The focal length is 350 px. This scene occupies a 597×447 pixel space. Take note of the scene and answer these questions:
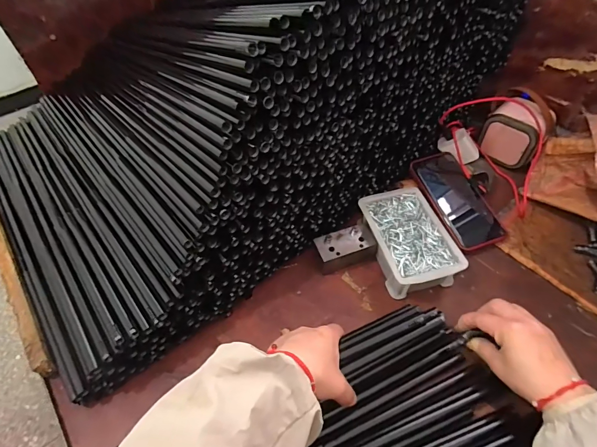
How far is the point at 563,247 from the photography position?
50.9 cm

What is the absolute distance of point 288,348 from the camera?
33.8 cm

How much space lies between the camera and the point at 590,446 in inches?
10.92

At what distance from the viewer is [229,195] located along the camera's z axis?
0.369m

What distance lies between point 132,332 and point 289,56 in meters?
0.321

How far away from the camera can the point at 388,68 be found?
0.424 meters

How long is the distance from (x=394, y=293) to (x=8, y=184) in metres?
0.633

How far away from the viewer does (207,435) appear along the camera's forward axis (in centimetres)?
24.0

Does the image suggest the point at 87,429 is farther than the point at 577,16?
No

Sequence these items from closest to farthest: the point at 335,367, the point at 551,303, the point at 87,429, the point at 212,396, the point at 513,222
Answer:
1. the point at 212,396
2. the point at 335,367
3. the point at 87,429
4. the point at 551,303
5. the point at 513,222

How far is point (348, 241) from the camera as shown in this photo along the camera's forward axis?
48.8 cm

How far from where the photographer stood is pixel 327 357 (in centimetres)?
34.5

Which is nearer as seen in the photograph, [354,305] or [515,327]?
[515,327]

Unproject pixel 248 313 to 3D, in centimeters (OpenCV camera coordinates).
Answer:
(-6.5, 11.8, 46.6)

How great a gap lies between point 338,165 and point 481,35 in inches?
11.56

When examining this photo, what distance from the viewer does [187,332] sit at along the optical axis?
16.94 inches

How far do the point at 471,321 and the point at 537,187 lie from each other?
294 mm

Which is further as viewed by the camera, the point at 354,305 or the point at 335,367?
the point at 354,305

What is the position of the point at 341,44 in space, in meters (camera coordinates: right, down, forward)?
(0.045, -0.189, 0.373)

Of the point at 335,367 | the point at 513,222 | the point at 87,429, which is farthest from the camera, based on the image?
the point at 513,222

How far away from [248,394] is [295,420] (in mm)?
47

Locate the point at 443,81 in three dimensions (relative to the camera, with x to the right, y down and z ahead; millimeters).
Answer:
(212, -209, 518)

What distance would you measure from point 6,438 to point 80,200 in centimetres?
100.6
